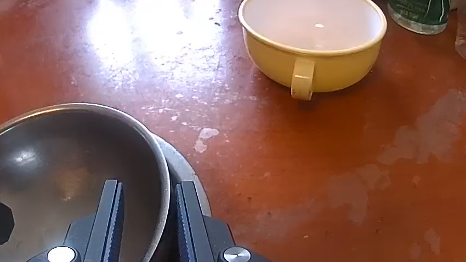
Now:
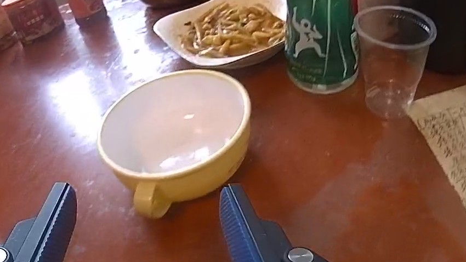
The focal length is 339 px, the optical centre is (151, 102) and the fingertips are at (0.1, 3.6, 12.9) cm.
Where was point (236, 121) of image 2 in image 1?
[368, 29]
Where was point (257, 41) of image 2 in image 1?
out of view
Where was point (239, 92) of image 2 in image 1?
[373, 7]
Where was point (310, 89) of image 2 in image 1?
[408, 27]
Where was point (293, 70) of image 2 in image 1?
[397, 7]
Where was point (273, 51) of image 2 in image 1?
out of view
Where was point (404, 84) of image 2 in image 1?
out of view
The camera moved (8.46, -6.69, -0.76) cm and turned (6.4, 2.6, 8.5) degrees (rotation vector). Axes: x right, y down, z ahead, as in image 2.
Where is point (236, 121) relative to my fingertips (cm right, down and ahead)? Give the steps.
Same point in image 1: (368, 29)
Lens distortion: too large to triangulate
Depth ≈ 23.5 cm
Right of the camera = (x - centre x) * depth / focal length = (236 - 151) * 23.5 / 339 = 5.9 cm
Down from the camera = (y - centre y) * depth / focal length = (121 - 102) * 23.5 / 339 = 1.3 cm
Offset = (right, down, depth) - fingertips = (5.9, 1.3, 23.5) - (0.1, 3.6, 12.9) = (5.8, -2.3, 10.6) cm
Between the fingers? no
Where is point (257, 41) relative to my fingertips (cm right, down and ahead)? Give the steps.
Same point in image 1: out of view, so can't triangulate
Depth ≈ 34.4 cm
Right of the camera ≈ 11.3 cm
Down from the camera ≈ -6.4 cm
Offset = (right, down, depth) - fingertips = (11.3, -6.4, 34.4) - (0.1, 3.6, 12.9) = (11.2, -10.0, 21.5) cm
Between the fingers? no
